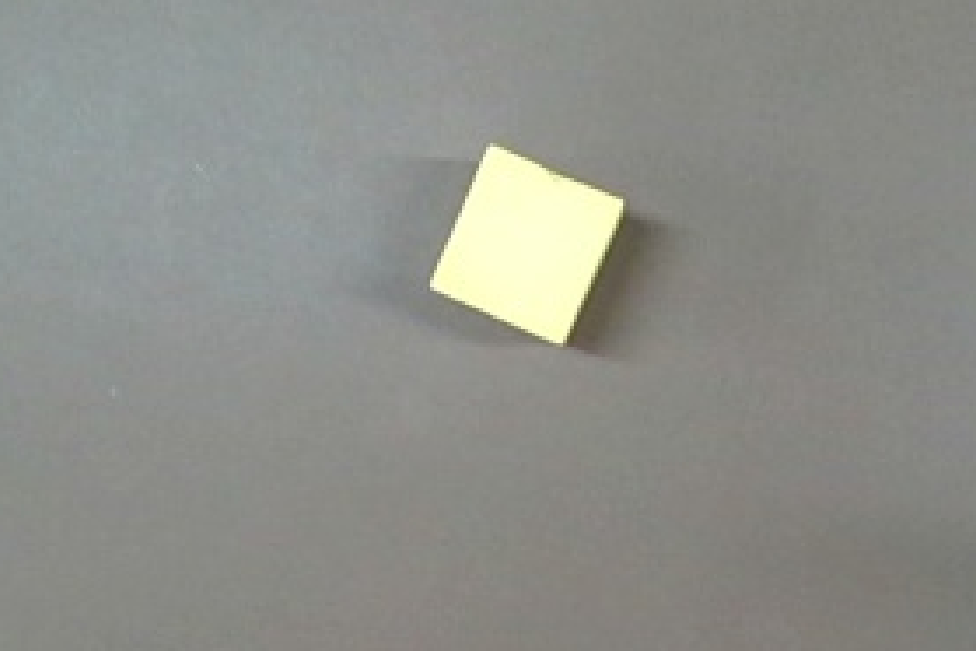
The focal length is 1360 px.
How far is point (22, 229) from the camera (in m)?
0.606
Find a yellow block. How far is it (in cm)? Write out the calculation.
Location: (526, 246)
Edge pixels: (495, 318), (557, 177)
Size in the image = √((557 − 495)² + (318 − 177)²) = 154 px
True size ≈ 6.2 cm
Depth = focal length × true size ÷ size in the image = 1360 × 6.2 ÷ 154 = 54.8 cm
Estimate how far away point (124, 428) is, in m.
0.619
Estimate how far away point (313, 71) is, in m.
0.595
